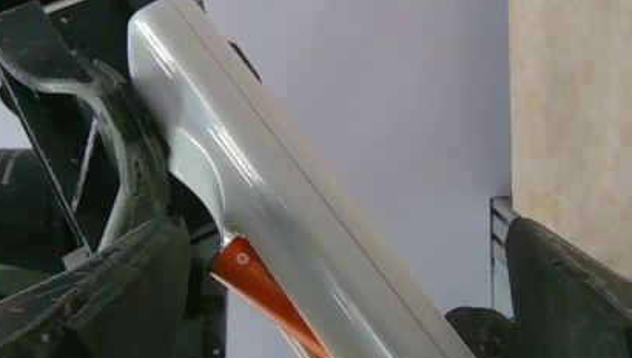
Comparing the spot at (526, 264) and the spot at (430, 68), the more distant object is the spot at (430, 68).
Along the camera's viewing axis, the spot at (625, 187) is 44.6 cm out.
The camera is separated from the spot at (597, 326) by 9.1 cm.
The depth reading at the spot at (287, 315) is 14.3 cm.
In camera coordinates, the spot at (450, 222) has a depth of 75.3 cm.
